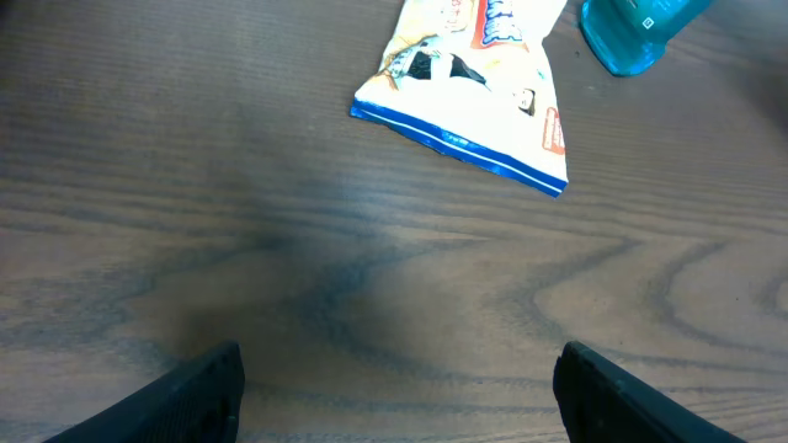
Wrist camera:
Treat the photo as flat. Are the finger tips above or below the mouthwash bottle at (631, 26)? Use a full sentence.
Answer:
The finger tips appear below the mouthwash bottle at (631, 26) in the photo.
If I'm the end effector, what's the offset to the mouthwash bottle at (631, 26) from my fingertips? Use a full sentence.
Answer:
The fingertips will meet the mouthwash bottle at (631, 26) after a gripper-frame move of 17.8 centimeters right, 7.3 centimeters up and 26.6 centimeters forward.
